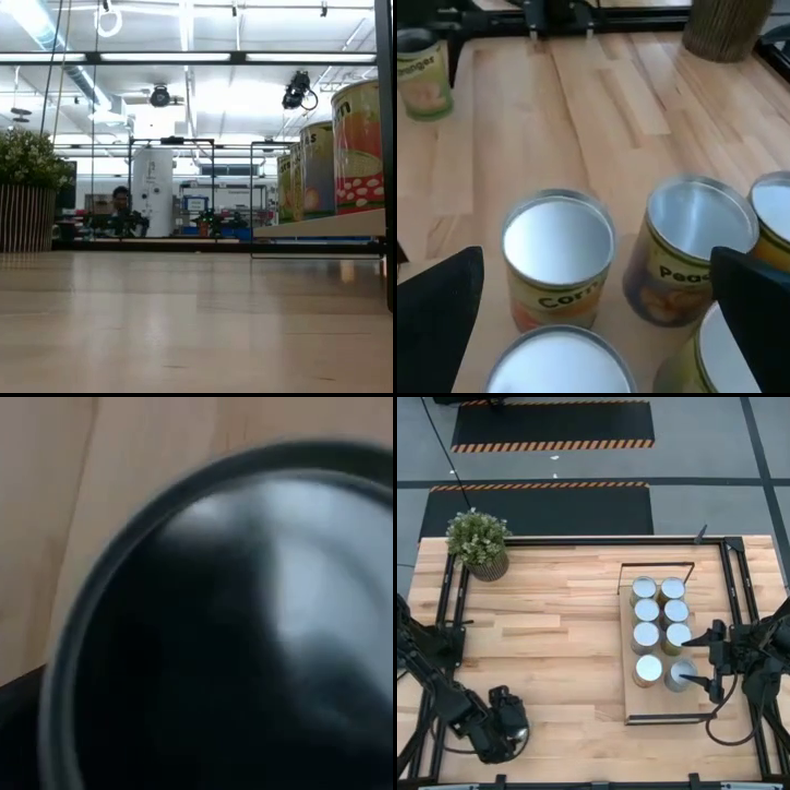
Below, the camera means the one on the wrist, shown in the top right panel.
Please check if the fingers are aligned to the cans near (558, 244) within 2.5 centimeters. No.
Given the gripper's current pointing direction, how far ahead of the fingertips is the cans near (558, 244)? 86 millimeters from the fingertips.
